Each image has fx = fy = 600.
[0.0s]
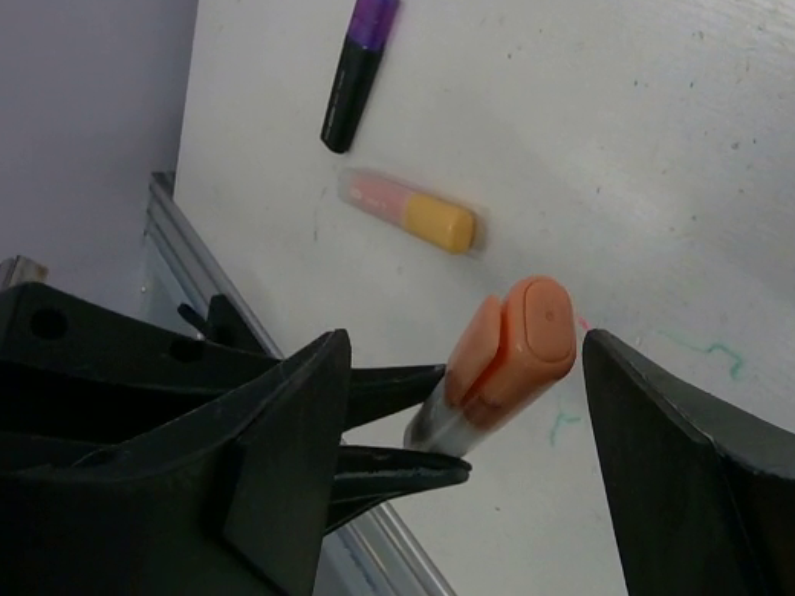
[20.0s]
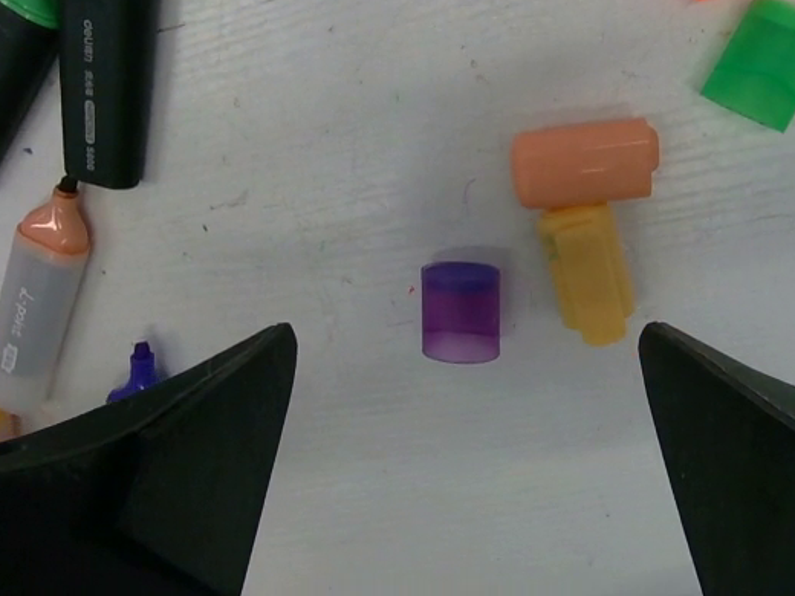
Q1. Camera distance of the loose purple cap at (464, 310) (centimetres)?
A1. 19.4

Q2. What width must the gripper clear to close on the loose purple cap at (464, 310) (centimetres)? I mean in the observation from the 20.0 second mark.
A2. 2.5

